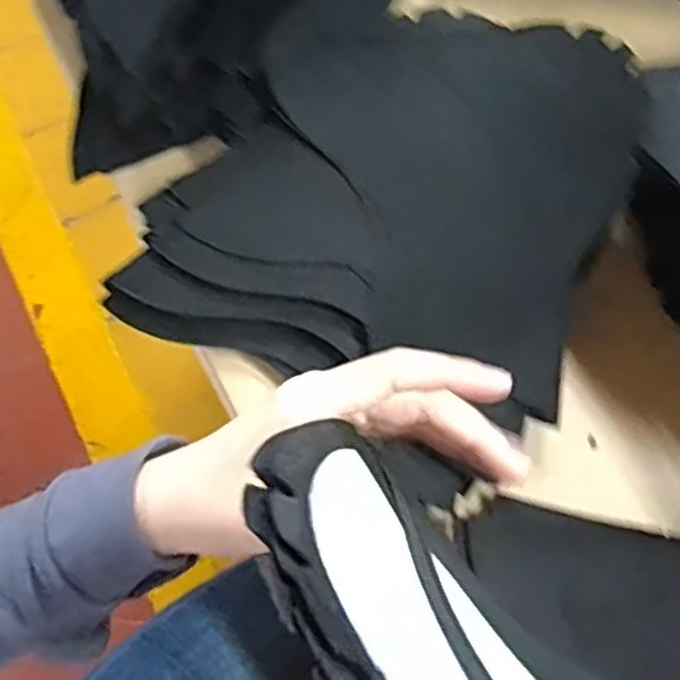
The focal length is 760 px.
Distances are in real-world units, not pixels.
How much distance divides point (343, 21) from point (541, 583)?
0.37 metres

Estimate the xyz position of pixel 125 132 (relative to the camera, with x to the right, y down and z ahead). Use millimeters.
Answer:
(-143, -141, 518)

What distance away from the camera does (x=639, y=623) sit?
1.394 feet

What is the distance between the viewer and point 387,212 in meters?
0.48

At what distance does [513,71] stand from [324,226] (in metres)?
0.16

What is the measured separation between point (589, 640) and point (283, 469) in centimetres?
28.7

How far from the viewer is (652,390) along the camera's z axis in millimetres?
489

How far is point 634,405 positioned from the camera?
0.49 m

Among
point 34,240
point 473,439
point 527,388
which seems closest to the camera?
point 473,439

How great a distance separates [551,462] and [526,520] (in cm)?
4.2

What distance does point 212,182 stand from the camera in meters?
0.49

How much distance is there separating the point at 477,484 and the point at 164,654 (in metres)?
0.27

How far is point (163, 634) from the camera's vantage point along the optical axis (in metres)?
0.60

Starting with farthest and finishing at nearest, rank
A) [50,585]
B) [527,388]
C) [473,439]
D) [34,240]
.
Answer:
1. [34,240]
2. [527,388]
3. [50,585]
4. [473,439]

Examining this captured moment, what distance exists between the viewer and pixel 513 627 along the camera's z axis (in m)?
0.44

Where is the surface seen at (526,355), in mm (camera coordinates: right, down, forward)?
(114, 9, 458)

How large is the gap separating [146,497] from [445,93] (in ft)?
1.03

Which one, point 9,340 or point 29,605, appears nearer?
point 29,605

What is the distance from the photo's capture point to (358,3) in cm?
48.0

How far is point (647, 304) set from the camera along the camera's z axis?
49.1cm

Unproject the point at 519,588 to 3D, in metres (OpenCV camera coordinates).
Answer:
(0.104, 0.142, 0.446)

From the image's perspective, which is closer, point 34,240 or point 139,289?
point 139,289

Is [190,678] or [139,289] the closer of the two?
[139,289]
